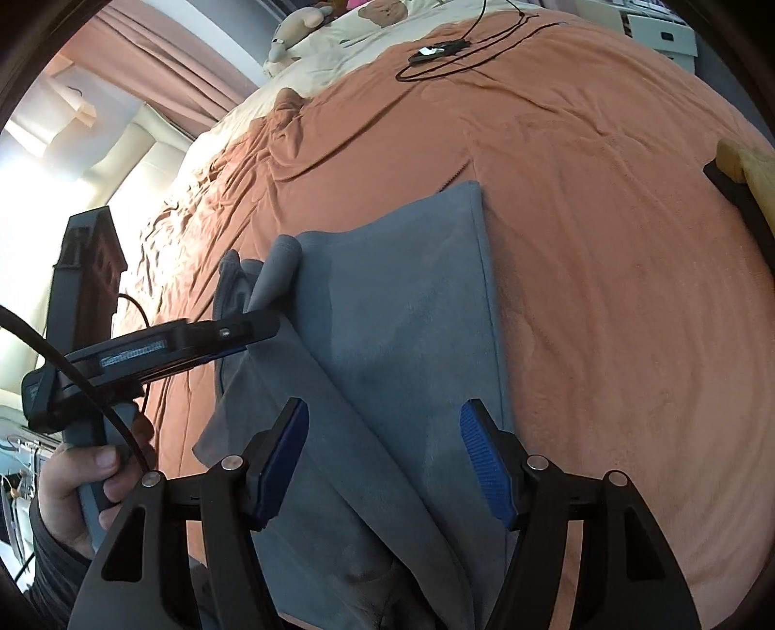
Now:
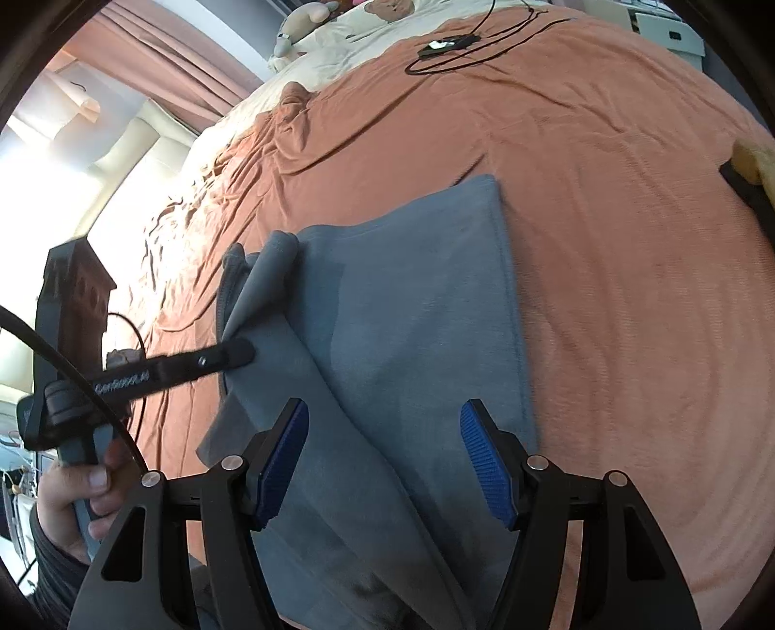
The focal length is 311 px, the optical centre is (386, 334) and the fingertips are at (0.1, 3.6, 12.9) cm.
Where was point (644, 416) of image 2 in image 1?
[623, 413]
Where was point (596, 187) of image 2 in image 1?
[579, 191]
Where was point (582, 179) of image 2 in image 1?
[565, 183]
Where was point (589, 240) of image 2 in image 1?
[569, 244]
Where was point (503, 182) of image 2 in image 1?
[486, 189]
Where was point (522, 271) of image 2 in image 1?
[503, 275]
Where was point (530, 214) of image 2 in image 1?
[512, 220]
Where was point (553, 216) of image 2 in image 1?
[535, 221]
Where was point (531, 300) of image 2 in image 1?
[511, 303]
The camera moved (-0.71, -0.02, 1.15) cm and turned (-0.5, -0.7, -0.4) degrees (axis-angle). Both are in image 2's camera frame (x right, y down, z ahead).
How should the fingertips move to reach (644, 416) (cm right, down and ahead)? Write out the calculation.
Same point in image 1: (623, 413)
Lens distortion: too large to triangulate
Depth ≈ 13.3 cm
Right of the camera ≈ 15.6 cm
Down from the camera ≈ 4.9 cm
From the fingertips = (right, down, depth) - fingertips = (15.6, 4.9, 13.3) - (0.1, 3.6, 12.9) = (15.5, 1.3, 0.4) cm
Is that point where the fingertips would close? no
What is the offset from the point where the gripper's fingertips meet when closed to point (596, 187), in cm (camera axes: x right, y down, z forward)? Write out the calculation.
Same point in image 1: (579, 191)
Lens distortion: too large to triangulate
Depth ≈ 18.9 cm
Right of the camera ≈ 17.2 cm
Down from the camera ≈ -12.0 cm
From the fingertips = (right, down, depth) - fingertips = (17.2, -12.0, 18.9) - (0.1, 3.6, 12.9) = (17.1, -15.6, 6.0) cm
Is that point where the fingertips would close? no
